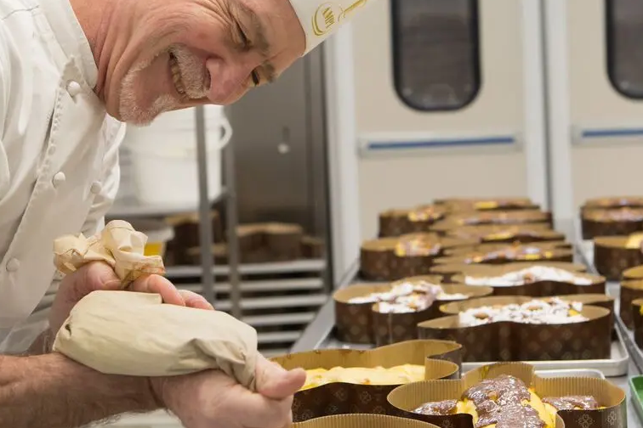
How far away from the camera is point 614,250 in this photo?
2501 mm

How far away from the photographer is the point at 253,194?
214 inches

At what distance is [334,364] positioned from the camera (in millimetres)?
1578

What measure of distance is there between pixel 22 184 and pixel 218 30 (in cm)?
25

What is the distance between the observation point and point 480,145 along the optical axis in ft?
17.4

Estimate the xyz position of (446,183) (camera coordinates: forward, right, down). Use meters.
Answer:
(5.36, 0.62, -0.15)

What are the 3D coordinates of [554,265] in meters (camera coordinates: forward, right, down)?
(2.37, 0.51, 0.11)

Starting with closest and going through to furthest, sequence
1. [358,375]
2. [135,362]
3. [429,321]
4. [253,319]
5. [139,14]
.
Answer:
1. [135,362]
2. [139,14]
3. [358,375]
4. [429,321]
5. [253,319]

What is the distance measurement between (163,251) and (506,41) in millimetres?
1939

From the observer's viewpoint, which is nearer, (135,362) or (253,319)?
(135,362)

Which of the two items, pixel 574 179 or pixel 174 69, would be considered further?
pixel 574 179

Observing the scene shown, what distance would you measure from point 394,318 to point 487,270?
53cm

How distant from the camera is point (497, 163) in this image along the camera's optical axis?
532cm

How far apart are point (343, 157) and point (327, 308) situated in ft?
10.1

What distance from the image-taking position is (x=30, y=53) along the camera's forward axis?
1.13 metres

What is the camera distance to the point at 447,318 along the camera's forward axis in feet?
6.02

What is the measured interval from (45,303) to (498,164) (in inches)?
164

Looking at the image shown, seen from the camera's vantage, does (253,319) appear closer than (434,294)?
No

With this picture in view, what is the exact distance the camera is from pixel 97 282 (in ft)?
3.75

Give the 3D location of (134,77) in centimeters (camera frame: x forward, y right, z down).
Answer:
(117, -20, -15)

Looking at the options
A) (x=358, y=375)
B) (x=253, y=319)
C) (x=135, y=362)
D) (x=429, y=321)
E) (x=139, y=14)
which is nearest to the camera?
(x=135, y=362)

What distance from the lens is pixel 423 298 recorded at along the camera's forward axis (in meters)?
2.01

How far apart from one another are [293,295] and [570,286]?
11.2ft
